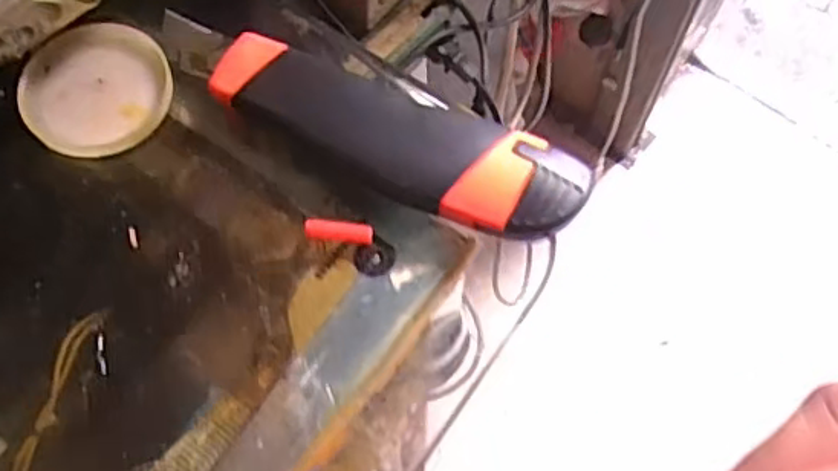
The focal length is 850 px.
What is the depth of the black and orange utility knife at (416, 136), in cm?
31.3
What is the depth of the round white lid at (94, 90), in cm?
32.7
